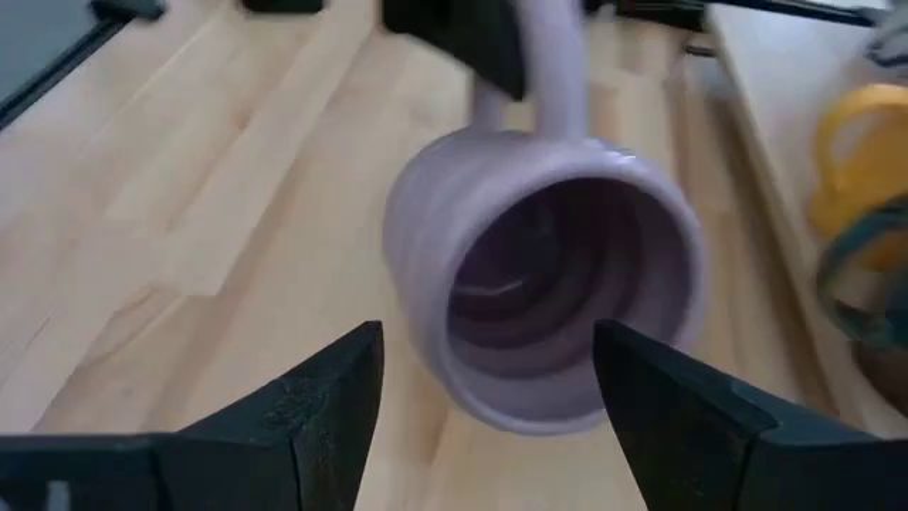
**Question:** How far forward of the tool tip is the lilac mug, along the tool axis? Roughly is fine.
**Answer:** 5 centimetres

**Question:** What about the handle seen at x=562, y=54, within 4 centimetres of the jaw tips?
Options: Yes | No
**Answer:** No

**Question:** How should I move, left or right, to get my gripper in line with the lilac mug?
Options: right | left
**Answer:** right

